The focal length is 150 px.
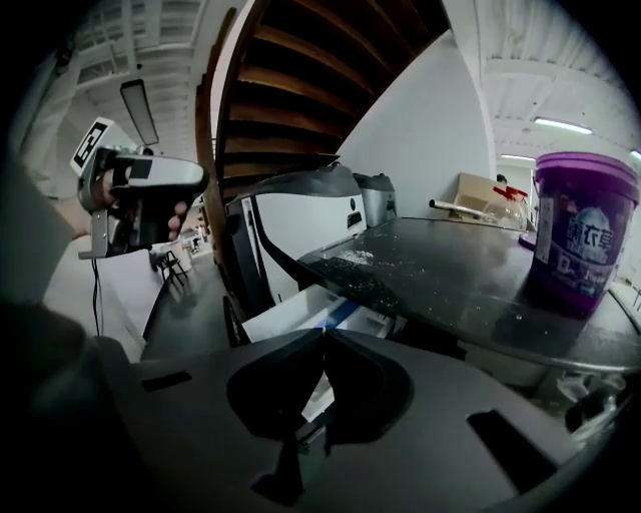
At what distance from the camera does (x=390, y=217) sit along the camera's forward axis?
1.145m

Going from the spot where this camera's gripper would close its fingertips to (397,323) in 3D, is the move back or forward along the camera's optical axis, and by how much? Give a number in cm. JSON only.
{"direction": "forward", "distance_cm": 2.8}

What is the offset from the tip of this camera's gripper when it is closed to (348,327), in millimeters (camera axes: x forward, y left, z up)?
(82, -38, -43)

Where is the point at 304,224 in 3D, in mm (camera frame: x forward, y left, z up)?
(510, 66, 102)

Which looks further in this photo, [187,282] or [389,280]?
[187,282]

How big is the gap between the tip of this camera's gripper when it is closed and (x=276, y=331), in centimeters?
15.2

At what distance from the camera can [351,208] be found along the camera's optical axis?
607 mm

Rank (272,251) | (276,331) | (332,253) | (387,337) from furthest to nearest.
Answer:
(272,251), (332,253), (276,331), (387,337)

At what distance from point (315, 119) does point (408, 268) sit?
63.05 inches

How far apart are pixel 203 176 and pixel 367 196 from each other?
1052mm

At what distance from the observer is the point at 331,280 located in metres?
0.206

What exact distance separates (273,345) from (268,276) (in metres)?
0.605

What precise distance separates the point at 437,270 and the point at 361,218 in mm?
543

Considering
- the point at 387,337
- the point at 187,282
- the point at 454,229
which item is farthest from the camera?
the point at 187,282

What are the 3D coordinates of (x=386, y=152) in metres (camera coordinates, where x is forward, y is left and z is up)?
(1.256, -0.602, 0.994)

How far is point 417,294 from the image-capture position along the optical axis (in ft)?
0.478

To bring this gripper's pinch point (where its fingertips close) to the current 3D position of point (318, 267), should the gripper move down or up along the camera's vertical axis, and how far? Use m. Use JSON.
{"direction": "up", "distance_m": 0.033}

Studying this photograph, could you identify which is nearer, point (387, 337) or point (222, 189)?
point (387, 337)

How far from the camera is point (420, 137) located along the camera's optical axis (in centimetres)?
100.1

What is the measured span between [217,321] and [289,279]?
4.469 feet

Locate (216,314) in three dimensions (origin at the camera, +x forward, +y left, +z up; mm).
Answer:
(1442, 1213, -671)

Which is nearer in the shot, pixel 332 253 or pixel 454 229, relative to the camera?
pixel 332 253

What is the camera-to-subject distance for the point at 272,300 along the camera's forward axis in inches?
27.15

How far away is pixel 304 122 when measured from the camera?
1083 mm

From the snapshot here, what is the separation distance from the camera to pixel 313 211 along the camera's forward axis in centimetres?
49.4

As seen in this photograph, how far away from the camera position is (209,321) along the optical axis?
4.391 feet

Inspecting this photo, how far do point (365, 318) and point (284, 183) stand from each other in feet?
1.581
